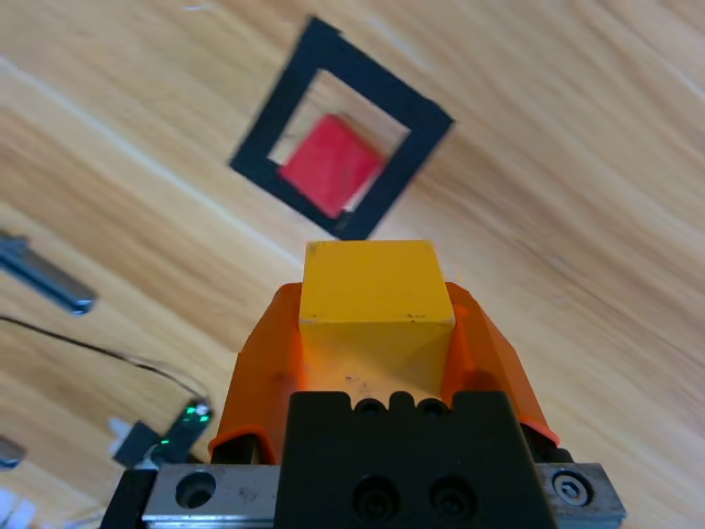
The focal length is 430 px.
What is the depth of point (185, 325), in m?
0.32
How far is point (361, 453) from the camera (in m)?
0.07
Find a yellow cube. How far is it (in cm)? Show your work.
Position in the image: (376, 313)
Edges: (300, 323), (454, 321)
Apparent span = √((454 - 300)² + (323 - 321)²) = 154 px
Real span ≈ 4.2 cm
Depth = focal length × real span / apparent span = 430 × 4.2 / 154 = 11.7 cm
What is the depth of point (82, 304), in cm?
31.1
